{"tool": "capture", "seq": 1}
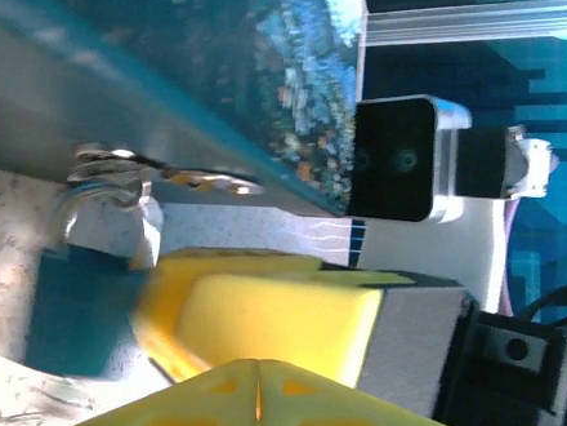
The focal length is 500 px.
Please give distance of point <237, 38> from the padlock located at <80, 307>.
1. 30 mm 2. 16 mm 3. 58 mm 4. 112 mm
4
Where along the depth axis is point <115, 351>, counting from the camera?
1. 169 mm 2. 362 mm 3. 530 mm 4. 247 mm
1
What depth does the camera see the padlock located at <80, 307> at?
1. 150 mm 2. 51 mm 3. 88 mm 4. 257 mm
1
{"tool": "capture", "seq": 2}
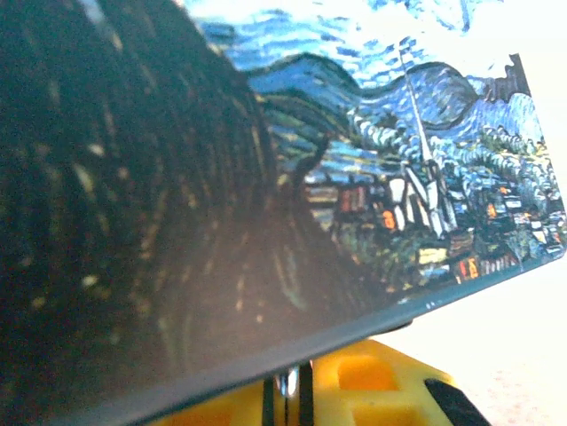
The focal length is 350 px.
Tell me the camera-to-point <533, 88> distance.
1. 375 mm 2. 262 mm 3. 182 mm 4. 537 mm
1
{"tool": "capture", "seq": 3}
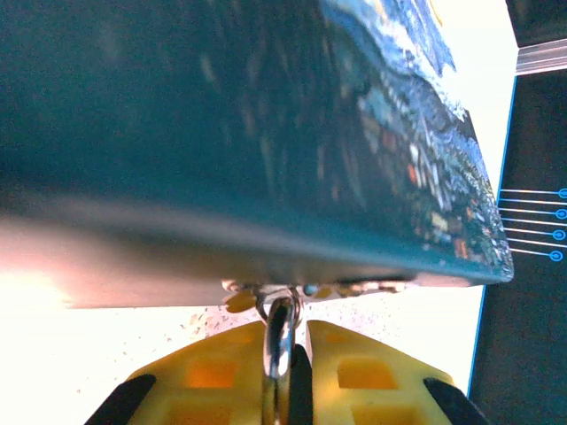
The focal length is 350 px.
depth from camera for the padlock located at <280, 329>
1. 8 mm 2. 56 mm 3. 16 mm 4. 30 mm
2
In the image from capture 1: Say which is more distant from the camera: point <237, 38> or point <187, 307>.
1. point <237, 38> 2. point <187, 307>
2
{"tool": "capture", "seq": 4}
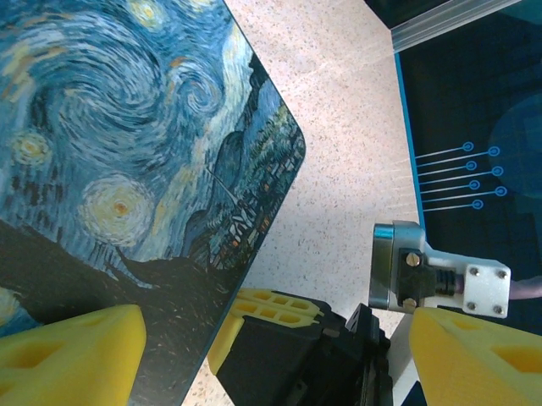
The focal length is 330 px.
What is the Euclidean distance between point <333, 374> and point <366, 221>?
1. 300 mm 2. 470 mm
1
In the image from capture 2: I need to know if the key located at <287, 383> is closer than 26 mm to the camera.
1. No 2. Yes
1
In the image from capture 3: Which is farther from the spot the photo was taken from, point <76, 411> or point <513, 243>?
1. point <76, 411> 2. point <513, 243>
2
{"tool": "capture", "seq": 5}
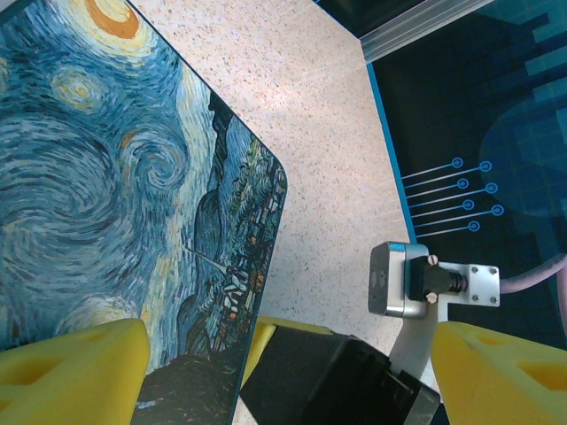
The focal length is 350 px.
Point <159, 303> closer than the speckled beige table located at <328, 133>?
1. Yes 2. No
1
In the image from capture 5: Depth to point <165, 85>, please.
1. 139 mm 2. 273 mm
1
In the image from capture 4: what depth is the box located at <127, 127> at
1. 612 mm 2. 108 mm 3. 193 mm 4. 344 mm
2
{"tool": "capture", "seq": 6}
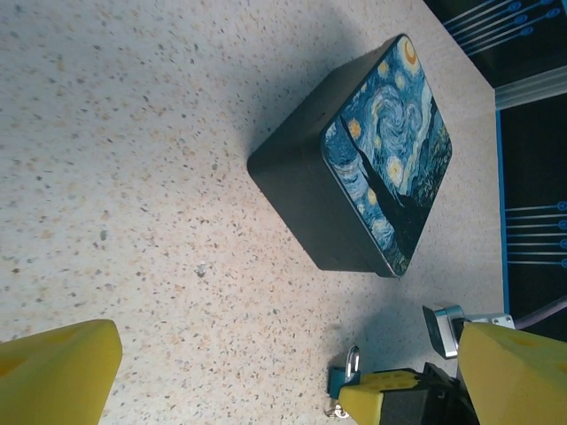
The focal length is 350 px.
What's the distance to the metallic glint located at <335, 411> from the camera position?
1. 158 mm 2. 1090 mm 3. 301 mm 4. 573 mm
3
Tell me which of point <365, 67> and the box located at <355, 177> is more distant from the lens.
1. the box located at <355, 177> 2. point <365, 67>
2
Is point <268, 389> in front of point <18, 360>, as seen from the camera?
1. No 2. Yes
1
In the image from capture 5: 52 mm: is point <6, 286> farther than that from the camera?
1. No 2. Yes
2
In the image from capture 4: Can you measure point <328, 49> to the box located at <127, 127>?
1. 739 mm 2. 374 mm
2
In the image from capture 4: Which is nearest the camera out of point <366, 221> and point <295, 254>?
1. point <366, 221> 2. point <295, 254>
2
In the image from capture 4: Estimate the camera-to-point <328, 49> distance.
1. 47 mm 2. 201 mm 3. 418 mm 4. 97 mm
3
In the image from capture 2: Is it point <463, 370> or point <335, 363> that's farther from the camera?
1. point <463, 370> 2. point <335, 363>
1
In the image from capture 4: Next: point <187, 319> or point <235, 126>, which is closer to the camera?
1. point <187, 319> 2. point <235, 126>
1
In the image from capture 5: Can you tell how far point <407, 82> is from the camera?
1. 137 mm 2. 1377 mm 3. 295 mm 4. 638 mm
4
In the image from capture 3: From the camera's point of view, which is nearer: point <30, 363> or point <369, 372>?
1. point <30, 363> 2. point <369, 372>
2
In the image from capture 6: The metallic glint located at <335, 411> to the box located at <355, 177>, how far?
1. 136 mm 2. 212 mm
2
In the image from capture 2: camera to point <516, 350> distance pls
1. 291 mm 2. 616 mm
1
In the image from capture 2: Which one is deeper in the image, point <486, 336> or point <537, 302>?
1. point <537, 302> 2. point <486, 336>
1
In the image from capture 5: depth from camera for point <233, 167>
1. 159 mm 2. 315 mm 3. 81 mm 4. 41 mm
1
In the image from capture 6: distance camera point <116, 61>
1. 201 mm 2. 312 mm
1
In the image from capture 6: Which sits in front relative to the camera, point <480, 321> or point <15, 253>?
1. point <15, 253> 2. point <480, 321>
1
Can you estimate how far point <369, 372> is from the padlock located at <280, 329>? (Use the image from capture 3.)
26 mm
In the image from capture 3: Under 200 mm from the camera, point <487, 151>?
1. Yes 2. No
2
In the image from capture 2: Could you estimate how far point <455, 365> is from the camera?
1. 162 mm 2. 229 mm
2
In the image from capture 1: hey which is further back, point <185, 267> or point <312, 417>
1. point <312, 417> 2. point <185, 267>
2
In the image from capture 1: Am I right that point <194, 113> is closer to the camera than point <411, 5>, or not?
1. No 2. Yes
2
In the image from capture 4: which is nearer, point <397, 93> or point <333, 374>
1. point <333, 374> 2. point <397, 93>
1
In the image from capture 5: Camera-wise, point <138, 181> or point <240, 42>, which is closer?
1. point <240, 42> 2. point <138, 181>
2
